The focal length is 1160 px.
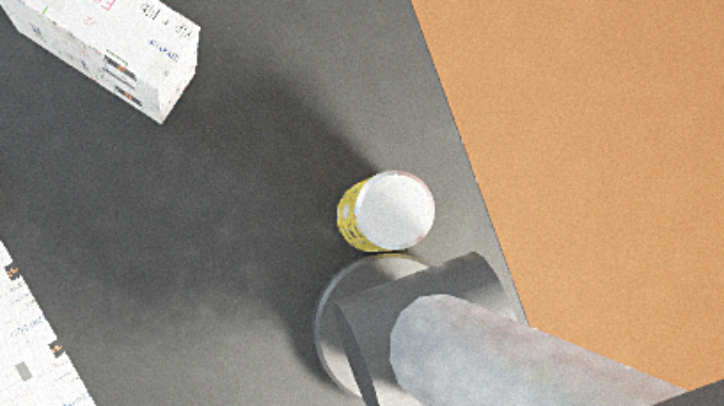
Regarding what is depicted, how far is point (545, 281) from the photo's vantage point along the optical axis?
1961 millimetres

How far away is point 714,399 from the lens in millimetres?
441

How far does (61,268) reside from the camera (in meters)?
1.049

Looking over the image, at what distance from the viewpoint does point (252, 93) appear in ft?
3.563

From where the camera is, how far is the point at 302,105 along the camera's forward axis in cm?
109.3

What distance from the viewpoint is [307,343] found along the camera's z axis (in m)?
1.082

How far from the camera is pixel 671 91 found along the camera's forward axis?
6.599ft
